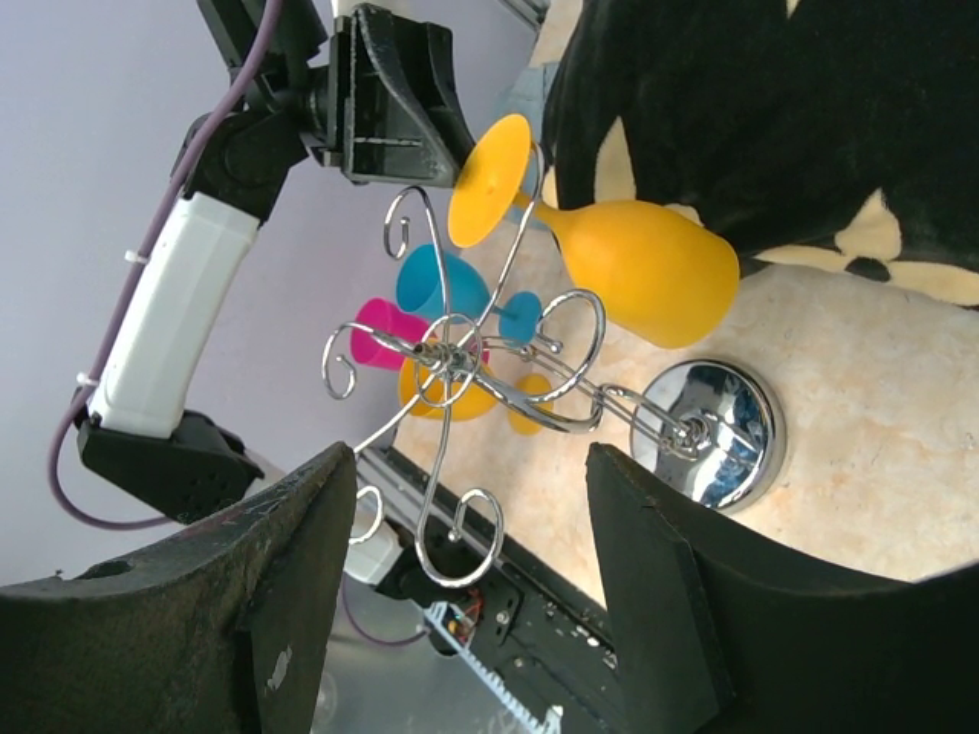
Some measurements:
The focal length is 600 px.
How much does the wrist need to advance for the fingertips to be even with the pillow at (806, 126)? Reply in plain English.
Only counting the approach direction, the pillow at (806, 126) is forward of the fingertip plane by 10.7in.

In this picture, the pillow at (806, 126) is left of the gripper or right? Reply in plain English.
Relative to my fingers, the pillow at (806, 126) is on my right.

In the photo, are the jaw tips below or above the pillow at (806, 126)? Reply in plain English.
In the photo, the jaw tips are below the pillow at (806, 126).

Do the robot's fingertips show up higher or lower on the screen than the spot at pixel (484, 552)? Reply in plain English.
In the photo, the robot's fingertips appear higher than the spot at pixel (484, 552).

